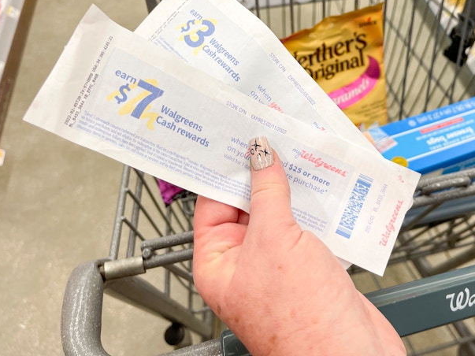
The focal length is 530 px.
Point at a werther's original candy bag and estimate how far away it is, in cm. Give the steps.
Pixel: (347, 61)
Endpoints: (327, 19), (379, 123)
Size in pixels = sqrt((379 - 327)**2 + (123 - 19)**2) = 116 px
Physical size ~ 11.9 cm
Distance = focal length * physical size / size in pixels = 530 * 11.9 / 116 = 54.4 cm
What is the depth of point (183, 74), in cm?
34.0
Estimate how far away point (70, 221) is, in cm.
83.5
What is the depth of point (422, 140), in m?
0.512
